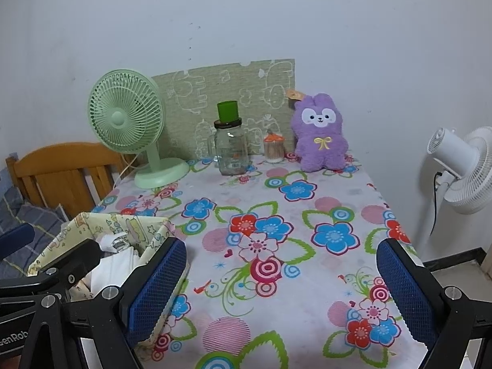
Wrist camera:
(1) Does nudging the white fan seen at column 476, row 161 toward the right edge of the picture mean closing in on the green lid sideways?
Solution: no
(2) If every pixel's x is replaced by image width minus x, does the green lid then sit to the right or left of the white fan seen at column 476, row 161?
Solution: right
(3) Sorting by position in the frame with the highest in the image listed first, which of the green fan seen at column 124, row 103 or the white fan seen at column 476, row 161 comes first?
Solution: the green fan
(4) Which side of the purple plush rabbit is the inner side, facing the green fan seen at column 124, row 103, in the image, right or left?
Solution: left
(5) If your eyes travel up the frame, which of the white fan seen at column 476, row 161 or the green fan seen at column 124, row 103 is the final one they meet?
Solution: the green fan
